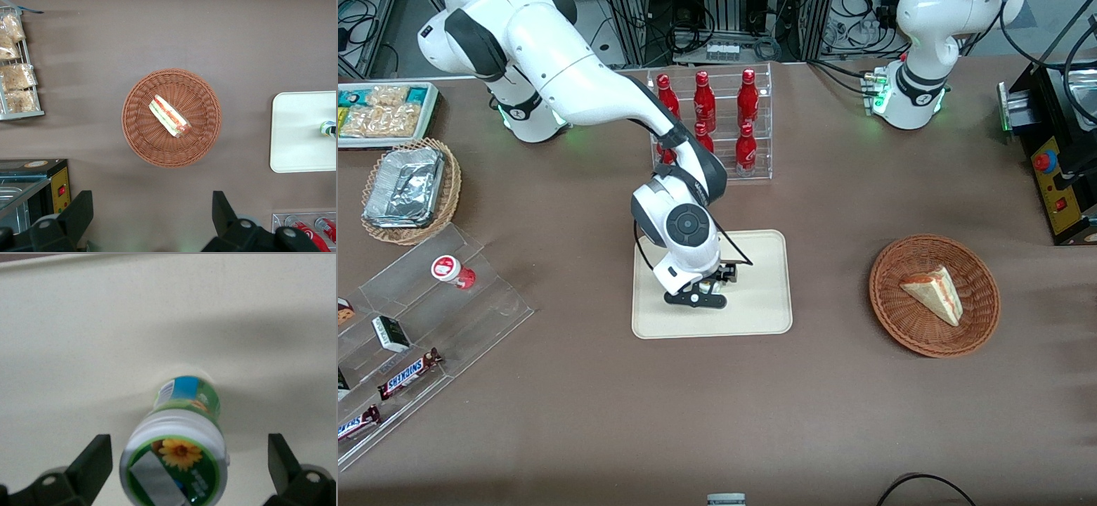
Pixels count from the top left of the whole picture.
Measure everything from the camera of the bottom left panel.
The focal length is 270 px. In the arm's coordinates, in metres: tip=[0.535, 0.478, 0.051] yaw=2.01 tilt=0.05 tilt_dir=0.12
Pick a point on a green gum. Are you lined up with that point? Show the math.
Green gum: pixel (180, 455)
Spot straight below the gripper: (191, 435)
Error right in the image ≈ -0.003 m
Error up in the image ≈ 0.006 m (as if seen from straight overhead; perspective puts the point's pixel below the landing spot)
Image right, in the arm's axes = (cos(yaw), sin(yaw)) = (cos(2.01), sin(2.01)) = (-0.425, 0.905)
Image up, in the arm's axes = (-sin(yaw), cos(yaw)) = (-0.905, -0.425)
Move = error right × image right + error up × image up = -0.003 × (-0.425, 0.905) + 0.006 × (-0.905, -0.425) = (-0.004, -0.005) m
New position = tip + move = (0.535, 0.478) + (-0.004, -0.005) = (0.531, 0.473) m
Length of the move = √((-0.004)² + (-0.005)²) = 0.006 m
Lined up (within 0.02 m)? 0.006 < 0.02, so yes
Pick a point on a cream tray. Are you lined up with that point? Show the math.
Cream tray: pixel (294, 282)
Spot straight below the gripper: (191, 435)
Error right in the image ≈ 0.074 m
Error up in the image ≈ 0.088 m
Image right, in the arm's axes = (cos(yaw), sin(yaw)) = (cos(2.01), sin(2.01)) = (-0.425, 0.905)
Image up, in the arm's axes = (-sin(yaw), cos(yaw)) = (-0.905, -0.425)
Move = error right × image right + error up × image up = 0.074 × (-0.425, 0.905) + 0.088 × (-0.905, -0.425) = (-0.111, 0.030) m
New position = tip + move = (0.535, 0.478) + (-0.111, 0.030) = (0.424, 0.508) m
Length of the move = √((-0.111)² + 0.030²) = 0.115 m
Lined up (within 0.02 m)? 0.115 ≥ 0.02, so no
